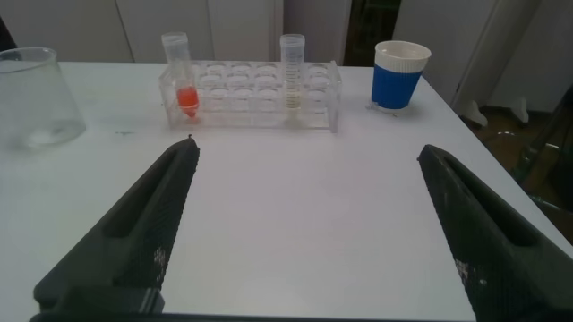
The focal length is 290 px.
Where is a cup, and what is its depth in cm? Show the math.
Pixel: (398, 80)
Opposite edges: (398, 110), (403, 41)
Size in pixels = √((403 - 398)² + (110 - 41)²) = 69 px
Physical size ≈ 10.6 cm
Depth = focal length · physical size / size in pixels = 290 · 10.6 / 69 = 44.6 cm
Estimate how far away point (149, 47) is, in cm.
135.8
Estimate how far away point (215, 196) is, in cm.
31.7
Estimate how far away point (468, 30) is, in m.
1.362
